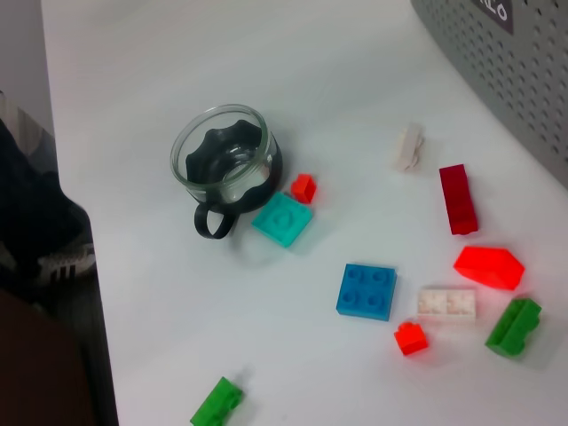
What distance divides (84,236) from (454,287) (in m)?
1.28

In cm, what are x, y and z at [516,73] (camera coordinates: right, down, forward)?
(12.3, -7.8, 29.5)

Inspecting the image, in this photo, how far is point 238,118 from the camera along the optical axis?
39.8 centimetres

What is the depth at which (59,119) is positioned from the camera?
1.809ft

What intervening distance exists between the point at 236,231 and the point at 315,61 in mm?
167

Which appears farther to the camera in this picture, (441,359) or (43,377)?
(43,377)

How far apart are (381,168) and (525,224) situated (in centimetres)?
10.3

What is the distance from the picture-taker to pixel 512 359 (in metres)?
0.29

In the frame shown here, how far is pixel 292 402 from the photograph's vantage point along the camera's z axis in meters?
0.32

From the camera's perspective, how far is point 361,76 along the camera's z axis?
432mm

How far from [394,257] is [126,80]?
1.135 ft

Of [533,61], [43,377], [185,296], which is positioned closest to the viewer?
[533,61]

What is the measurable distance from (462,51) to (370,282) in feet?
0.53

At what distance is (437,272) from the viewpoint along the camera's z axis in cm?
32.8

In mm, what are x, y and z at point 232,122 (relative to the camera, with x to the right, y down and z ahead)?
(-43, -70, 401)

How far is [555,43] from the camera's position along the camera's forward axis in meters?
0.25

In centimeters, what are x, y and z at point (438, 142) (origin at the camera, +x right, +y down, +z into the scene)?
(10.3, -5.1, 37.4)

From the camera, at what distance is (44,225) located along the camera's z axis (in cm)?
132.5

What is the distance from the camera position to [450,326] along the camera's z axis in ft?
1.01

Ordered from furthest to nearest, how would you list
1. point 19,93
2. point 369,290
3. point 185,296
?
point 19,93, point 185,296, point 369,290

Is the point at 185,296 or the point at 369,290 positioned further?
the point at 185,296

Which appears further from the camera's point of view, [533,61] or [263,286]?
[263,286]

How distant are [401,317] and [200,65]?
1.044 ft
